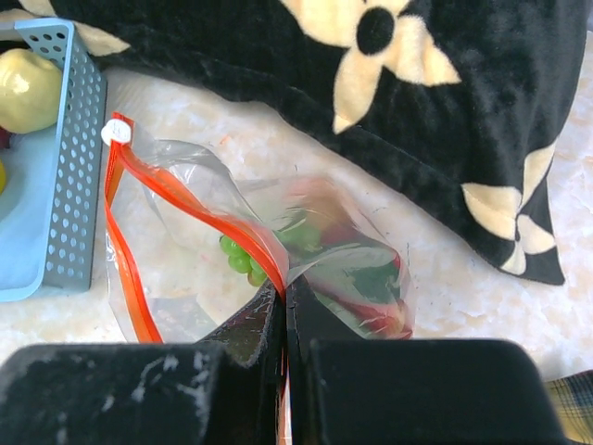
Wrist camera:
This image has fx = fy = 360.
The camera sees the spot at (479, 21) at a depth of 26.9 cm.
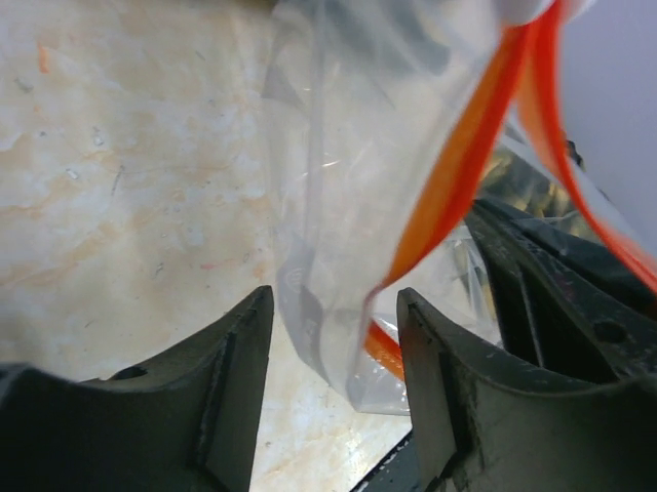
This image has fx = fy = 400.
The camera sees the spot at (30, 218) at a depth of 19.8 cm.
